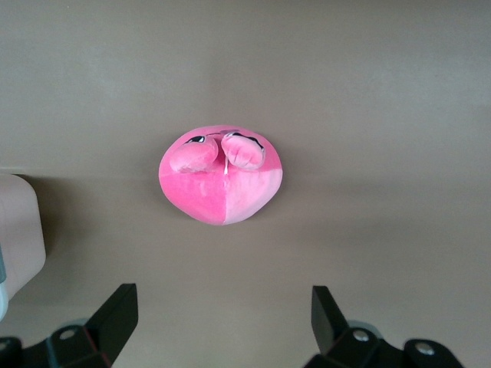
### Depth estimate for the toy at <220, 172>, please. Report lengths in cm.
38.4 cm

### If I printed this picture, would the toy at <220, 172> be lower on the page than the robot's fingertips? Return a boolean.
false

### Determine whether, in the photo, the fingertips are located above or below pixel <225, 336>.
above

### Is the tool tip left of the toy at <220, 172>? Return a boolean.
false

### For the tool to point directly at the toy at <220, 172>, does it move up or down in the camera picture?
up

